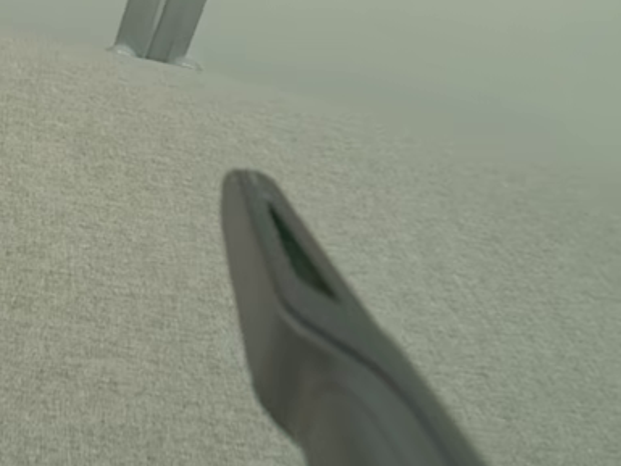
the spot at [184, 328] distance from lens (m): 0.289
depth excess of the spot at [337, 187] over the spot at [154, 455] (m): 0.172
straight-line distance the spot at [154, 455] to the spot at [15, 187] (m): 0.127
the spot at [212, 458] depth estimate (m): 0.255
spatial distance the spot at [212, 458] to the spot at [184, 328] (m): 0.051
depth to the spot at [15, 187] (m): 0.307
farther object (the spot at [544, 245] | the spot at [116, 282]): spot at [544, 245]
